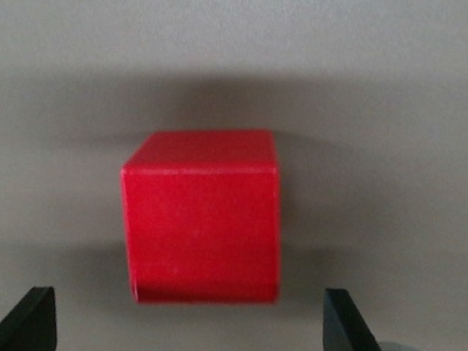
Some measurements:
range to the red block @ (198,189) (centimeters): 14.1
side offset from the jaws to the red block @ (198,189) (centimeters; use signs: + is right): 0.4
Image up/down needed from the tool axis for the red block @ (198,189): up
